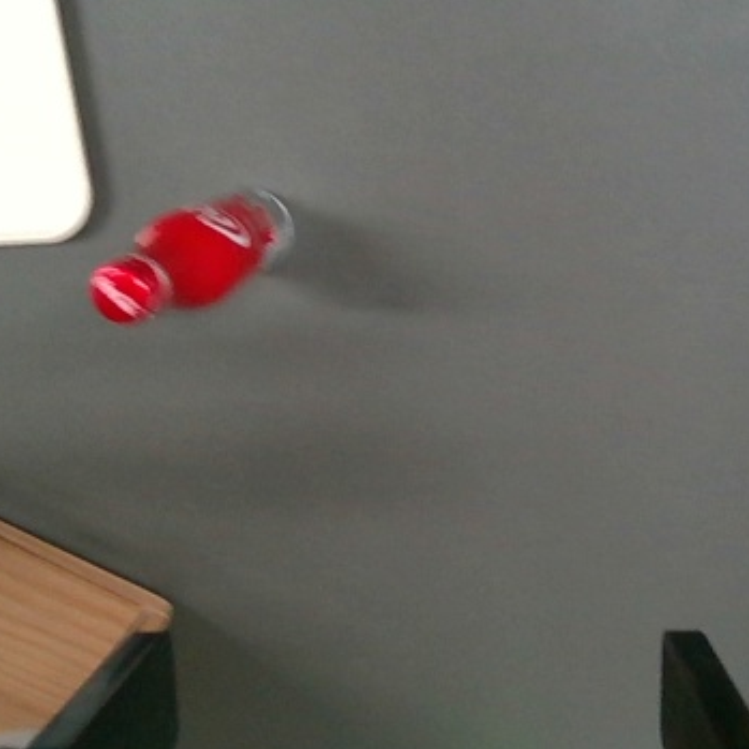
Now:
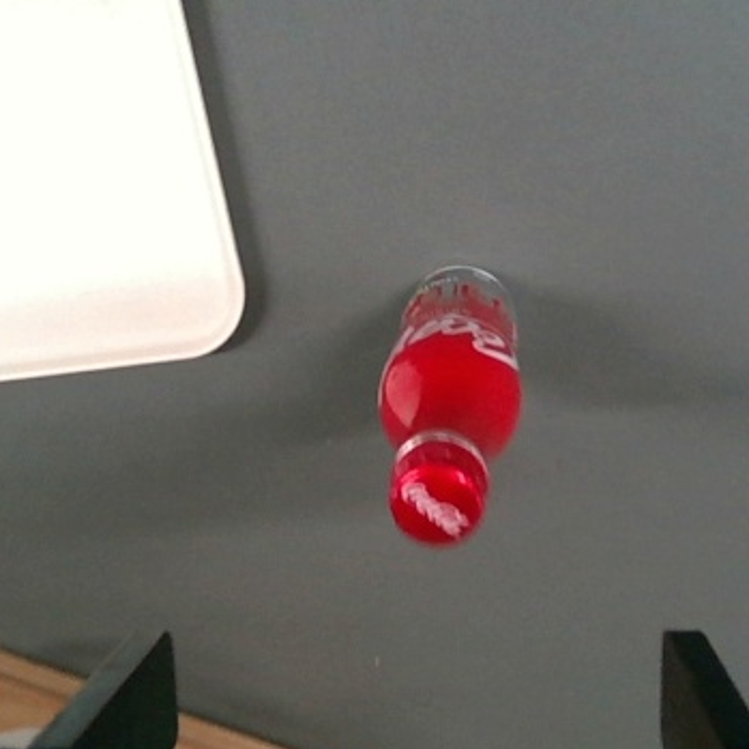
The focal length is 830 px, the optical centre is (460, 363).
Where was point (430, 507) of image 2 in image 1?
[114, 294]
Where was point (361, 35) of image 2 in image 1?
[181, 8]
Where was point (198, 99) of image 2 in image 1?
[62, 46]
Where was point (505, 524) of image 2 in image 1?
[286, 397]
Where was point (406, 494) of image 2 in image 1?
[99, 284]
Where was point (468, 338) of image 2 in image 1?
[197, 213]
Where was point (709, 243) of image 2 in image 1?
[437, 184]
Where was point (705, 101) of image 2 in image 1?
[431, 76]
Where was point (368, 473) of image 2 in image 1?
[182, 346]
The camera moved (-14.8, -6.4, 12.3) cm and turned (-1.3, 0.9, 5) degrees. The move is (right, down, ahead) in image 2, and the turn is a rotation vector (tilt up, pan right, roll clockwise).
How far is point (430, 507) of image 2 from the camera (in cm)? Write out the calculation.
In image 1: (114, 294)
Lens distortion: small
Corrected for the turn = (114, 294) rotated by (1.3, -0.9, -5) degrees = (92, 306)
Disparity in x = 92 - 430 = -338 px
Pixels from centre = 92 - 460 = -368 px
Depth = (focal length × move right - pixels from centre × move ahead) / disparity = (830 × (-14.8) - (-368) × 12.3) / (-338) = (-12284 - (-4526.4)) / (-338) = -7757.6 / (-338) = 23.0 cm
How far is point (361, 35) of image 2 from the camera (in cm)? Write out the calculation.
In image 1: (181, 8)
Lens distortion: small
Corrected for the turn = (181, 8) rotated by (1.3, -0.9, -5) degrees = (132, 10)
Disparity in x = 132 - 361 = -229 px
Pixels from centre = 132 - 460 = -328 px
Depth = (focal length × move right - pixels from centre × move ahead) / disparity = (830 × (-14.8) - (-328) × 12.3) / (-229) = (-12284 - (-4034.4)) / (-229) = -8249.6 / (-229) = 36.0 cm
